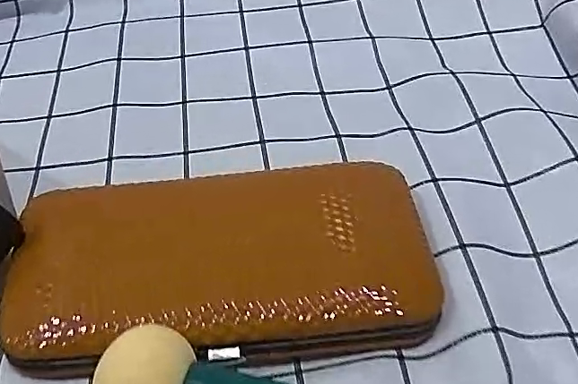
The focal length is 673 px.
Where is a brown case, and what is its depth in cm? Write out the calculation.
Position in the image: (225, 266)
Endpoints: (3, 289), (431, 249)
Size in pixels = sqrt((431 - 3)^2 + (289 - 249)^2) = 430 px
True size ≈ 15.0 cm
Depth = focal length * true size / size in pixels = 673 * 15.0 / 430 = 23.5 cm
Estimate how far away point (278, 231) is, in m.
0.235
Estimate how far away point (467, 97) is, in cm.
30.5
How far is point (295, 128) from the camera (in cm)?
31.0
